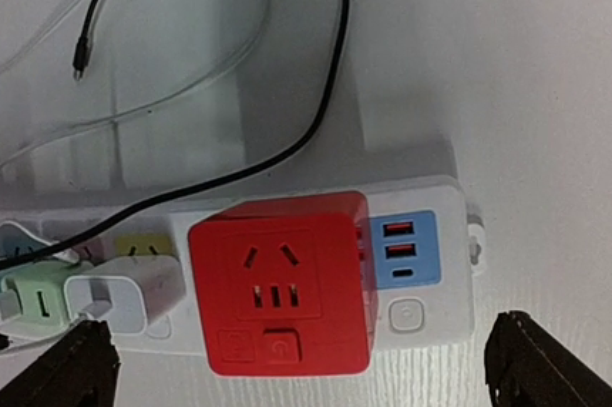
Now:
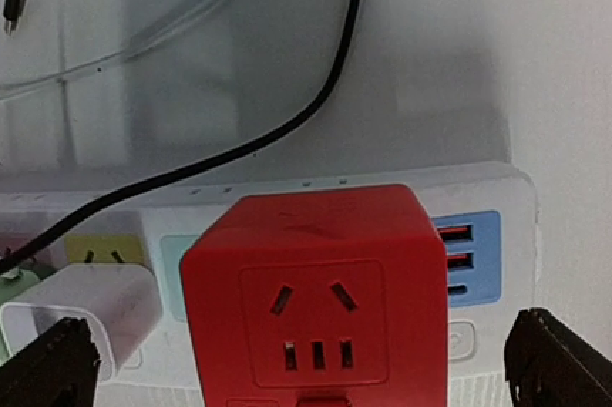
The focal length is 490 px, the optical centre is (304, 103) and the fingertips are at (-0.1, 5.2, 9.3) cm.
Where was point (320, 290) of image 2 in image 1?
[274, 250]
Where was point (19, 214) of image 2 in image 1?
[80, 221]
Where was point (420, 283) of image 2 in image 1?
[340, 246]
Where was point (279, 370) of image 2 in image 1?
[251, 308]
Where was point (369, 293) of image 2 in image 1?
[306, 252]
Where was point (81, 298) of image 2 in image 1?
[124, 272]
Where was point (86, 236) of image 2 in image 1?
[129, 236]
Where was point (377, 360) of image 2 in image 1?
[315, 301]
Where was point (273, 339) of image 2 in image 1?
[246, 285]
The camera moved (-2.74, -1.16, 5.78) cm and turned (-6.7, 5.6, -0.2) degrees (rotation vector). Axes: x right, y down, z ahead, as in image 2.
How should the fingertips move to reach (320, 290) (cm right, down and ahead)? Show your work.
In image 1: (274, 250)
Lens distortion: small
Without the rotation = (274, 250) rotated by (6.7, -5.6, 0.2) degrees = (227, 190)
Shift in y = 190 - 290 = -100 px
Pixels from centre = 190 - 103 = 87 px
Depth = (focal length × move down - pixels from centre × move ahead) / shift = (490 × (-1.16) - 87 × 5.78) / (-100) = (-568.4 - 502.86) / (-100) = -1071.26 / (-100) = 10.7 cm
Right of the camera ≈ 0.4 cm
Down from the camera ≈ 4.3 cm
Offset = (right, down, depth) - fingertips = (0.4, 4.3, 10.7) - (-0.1, 5.2, 9.3) = (0.5, -0.9, 1.4) cm
Between the fingers? no
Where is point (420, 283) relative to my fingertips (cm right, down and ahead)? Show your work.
In image 1: (340, 246)
Lens distortion: large, but it mostly cancels out here
Without the rotation = (340, 246) rotated by (6.7, -5.6, 0.2) degrees = (291, 185)
Shift in x = 291 - 420 = -129 px
Pixels from centre = 291 - 304 = -13 px
Depth = (focal length × move right - pixels from centre × move ahead) / shift = (490 × (-2.74) - (-13) × 5.78) / (-129) = (-1342.6 - (-75.14)) / (-129) = -1267.46 / (-129) = 9.8 cm
Right of the camera ≈ 2.5 cm
Down from the camera ≈ 3.8 cm
Offset = (right, down, depth) - fingertips = (2.5, 3.8, 9.8) - (-0.1, 5.2, 9.3) = (2.6, -1.4, 0.5) cm
Between the fingers? maybe
